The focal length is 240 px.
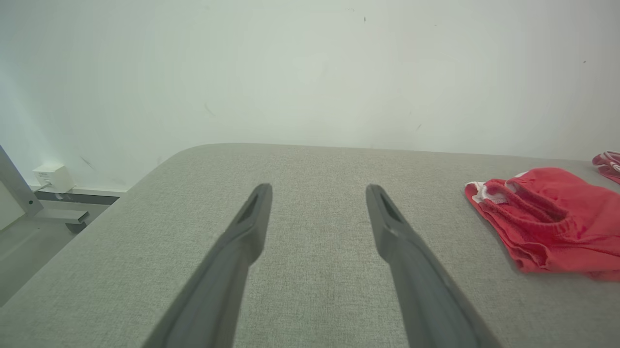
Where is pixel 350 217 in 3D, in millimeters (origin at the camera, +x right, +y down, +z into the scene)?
(53, 43, 296)

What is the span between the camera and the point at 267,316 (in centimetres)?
20.5

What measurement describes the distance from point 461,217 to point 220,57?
63.0 centimetres

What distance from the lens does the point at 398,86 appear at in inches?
23.64

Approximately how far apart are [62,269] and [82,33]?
0.681 meters

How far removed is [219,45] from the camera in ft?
1.896

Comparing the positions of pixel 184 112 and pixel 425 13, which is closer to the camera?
pixel 425 13

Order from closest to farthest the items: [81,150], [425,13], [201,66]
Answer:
[425,13]
[201,66]
[81,150]

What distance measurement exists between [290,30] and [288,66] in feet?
0.265

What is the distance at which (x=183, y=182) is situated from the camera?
1.243ft

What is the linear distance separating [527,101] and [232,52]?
2.559 ft

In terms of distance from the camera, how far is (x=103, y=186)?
82.8 centimetres

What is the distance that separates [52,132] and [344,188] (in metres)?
1.000

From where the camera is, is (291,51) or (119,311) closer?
(119,311)

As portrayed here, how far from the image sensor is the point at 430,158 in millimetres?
450

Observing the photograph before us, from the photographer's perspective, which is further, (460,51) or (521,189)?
(460,51)

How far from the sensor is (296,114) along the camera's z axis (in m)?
0.651

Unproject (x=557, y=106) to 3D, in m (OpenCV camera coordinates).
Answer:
(0.669, -0.209, 0.594)

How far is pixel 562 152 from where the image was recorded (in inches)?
25.79

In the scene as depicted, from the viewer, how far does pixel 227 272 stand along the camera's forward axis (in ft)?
0.221

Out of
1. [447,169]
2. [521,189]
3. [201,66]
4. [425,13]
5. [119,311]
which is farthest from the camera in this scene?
[201,66]

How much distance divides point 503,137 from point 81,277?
919 mm

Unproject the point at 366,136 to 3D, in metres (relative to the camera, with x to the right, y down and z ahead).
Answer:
(0.165, -0.135, 0.671)
